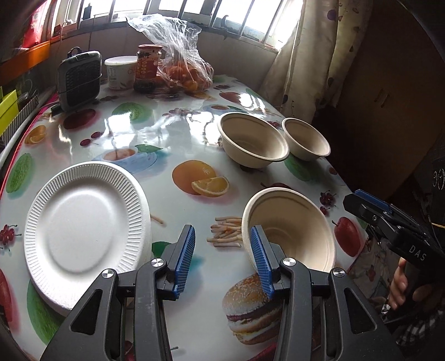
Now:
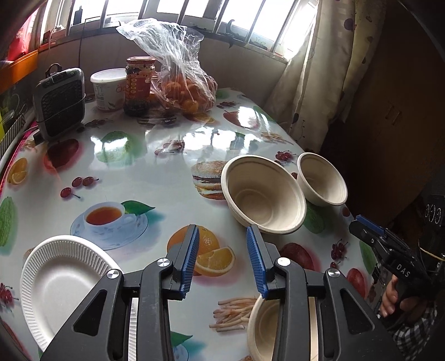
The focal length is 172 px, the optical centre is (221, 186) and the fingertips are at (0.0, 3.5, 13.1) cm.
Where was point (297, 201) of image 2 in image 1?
[281, 146]
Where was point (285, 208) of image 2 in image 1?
[272, 151]
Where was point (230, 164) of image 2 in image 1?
[224, 117]
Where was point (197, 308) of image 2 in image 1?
[196, 221]
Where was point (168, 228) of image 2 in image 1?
[173, 162]
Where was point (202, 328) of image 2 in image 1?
[200, 241]
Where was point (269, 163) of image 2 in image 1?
[254, 119]
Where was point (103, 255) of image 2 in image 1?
[121, 170]
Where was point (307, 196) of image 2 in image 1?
[292, 148]
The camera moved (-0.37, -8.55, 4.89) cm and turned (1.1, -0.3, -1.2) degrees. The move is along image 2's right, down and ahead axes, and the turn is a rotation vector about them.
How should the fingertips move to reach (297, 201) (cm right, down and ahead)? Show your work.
In image 1: (281, 146)
Lens distortion: too large to triangulate
Depth ≈ 23.9 cm
Right of the camera ≈ 11.4 cm
Down from the camera ≈ 2.3 cm
From the fingertips = (right, down, depth) − fingertips = (11.4, 2.3, 23.9) − (0.0, 3.5, 13.1) = (11.4, -1.2, 10.8) cm
Between the fingers? no
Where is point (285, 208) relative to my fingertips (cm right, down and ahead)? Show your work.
In image 1: (272, 151)
Lens distortion: small
With the camera's turn undone = (272, 151) rotated by (-1.1, 0.3, 1.2) degrees = (273, 155)
Parallax in y = 155 − 208 = -53 px
Pixels from centre = 155 − 186 = -31 px
Depth = (focal length × move down − pixels from centre × move ahead) ÷ parallax = (172 × (-8.55) − (-31) × 4.89) ÷ (-53) = (-1470.6 − (-151.59)) ÷ (-53) = -1319.01 ÷ (-53) = 24.9 cm
Right of the camera ≈ 9.9 cm
Down from the camera ≈ 3.3 cm
From the fingertips = (right, down, depth) − fingertips = (9.9, 3.3, 24.9) − (0.0, 3.5, 13.1) = (9.9, -0.2, 11.8) cm
Between the fingers? no
